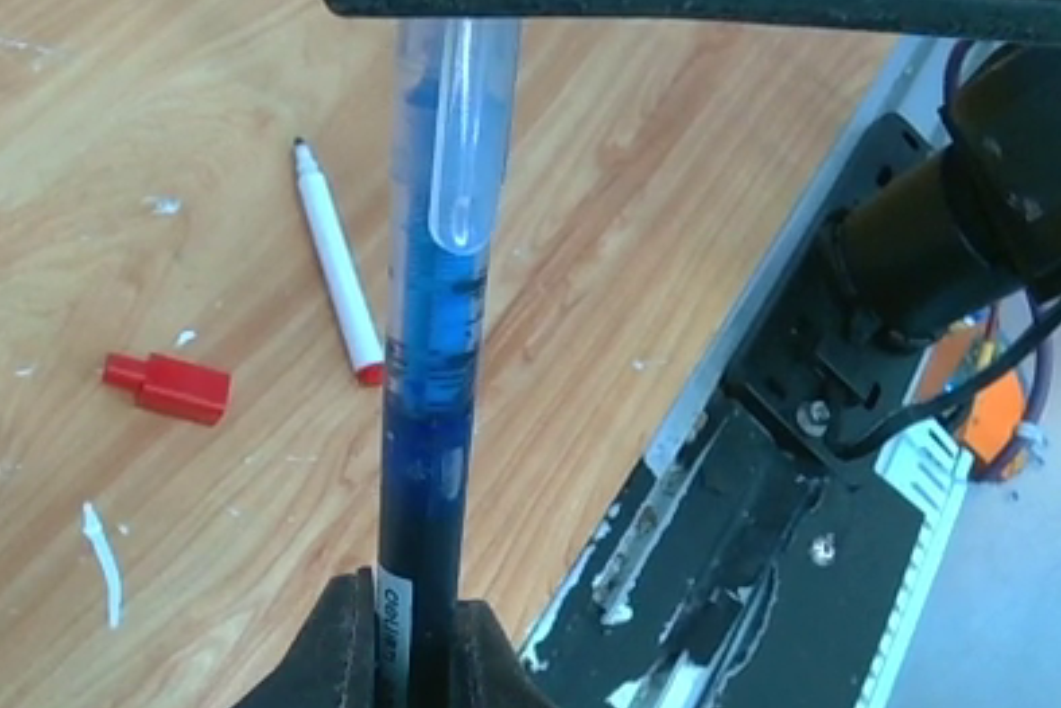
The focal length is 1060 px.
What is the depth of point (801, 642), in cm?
37.2
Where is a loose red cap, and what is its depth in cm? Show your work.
Location: (165, 383)
Edge pixels: (102, 369), (227, 401)
Span in pixels = sqrt((227 - 102)**2 + (401 - 369)**2) = 129 px
Actual span ~ 3.4 cm
Depth = focal length * actual span / span in pixels = 1060 * 3.4 / 129 = 27.9 cm
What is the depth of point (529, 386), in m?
0.356
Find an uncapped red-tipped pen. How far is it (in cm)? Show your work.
Location: (343, 294)
Edge pixels: (299, 138), (374, 386)
Span in pixels = sqrt((374 - 299)**2 + (386 - 138)**2) = 259 px
Actual span ~ 8.5 cm
Depth = focal length * actual span / span in pixels = 1060 * 8.5 / 259 = 34.8 cm
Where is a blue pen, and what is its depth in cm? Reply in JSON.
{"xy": [426, 402], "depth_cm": 10.9}
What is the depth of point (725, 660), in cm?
35.6
